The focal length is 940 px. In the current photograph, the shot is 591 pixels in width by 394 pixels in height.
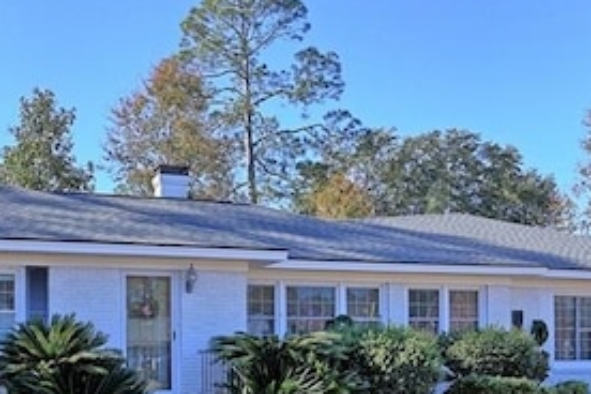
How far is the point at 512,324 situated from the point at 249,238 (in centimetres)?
552

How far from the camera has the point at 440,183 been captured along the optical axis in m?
40.4

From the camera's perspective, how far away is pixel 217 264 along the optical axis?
14.4 m

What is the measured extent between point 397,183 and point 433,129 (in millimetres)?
3359

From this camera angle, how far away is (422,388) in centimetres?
1412

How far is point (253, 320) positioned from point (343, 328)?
183cm

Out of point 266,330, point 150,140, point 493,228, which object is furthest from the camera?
point 150,140

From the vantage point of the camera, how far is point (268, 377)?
479 inches

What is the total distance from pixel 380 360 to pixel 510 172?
30.1 meters

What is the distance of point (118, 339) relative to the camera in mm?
13596

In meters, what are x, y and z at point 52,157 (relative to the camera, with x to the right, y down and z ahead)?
(-8.52, -1.37, 32.64)

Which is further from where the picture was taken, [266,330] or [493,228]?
[493,228]

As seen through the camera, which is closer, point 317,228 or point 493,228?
point 317,228

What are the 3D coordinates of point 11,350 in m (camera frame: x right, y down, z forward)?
(-3.49, 1.88, 11.33)

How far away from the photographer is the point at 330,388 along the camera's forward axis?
1196 cm

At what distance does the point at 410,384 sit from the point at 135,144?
77.4 ft

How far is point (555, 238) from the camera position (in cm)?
2140

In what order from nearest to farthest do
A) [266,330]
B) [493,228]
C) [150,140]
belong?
[266,330]
[493,228]
[150,140]

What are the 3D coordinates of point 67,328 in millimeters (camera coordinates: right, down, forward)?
(-2812, 1626, 11397)

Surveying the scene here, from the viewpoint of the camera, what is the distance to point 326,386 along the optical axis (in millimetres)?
11949

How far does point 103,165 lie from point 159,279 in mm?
22626

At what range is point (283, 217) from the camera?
1885 centimetres
